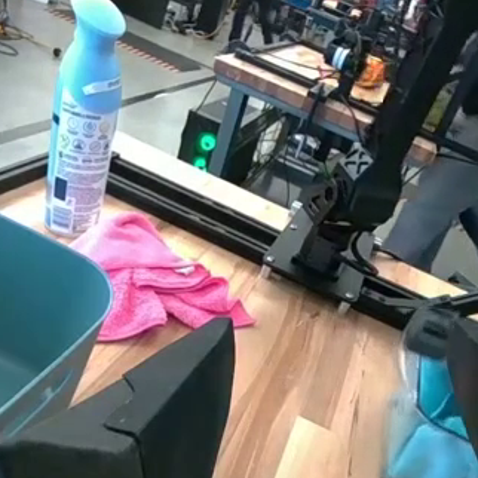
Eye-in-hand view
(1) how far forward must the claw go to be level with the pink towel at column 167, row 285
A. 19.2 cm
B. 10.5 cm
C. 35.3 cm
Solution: C
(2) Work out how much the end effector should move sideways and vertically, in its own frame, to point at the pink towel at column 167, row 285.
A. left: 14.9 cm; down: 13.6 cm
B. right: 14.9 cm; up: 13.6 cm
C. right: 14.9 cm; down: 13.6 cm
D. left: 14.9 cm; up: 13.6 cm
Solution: A
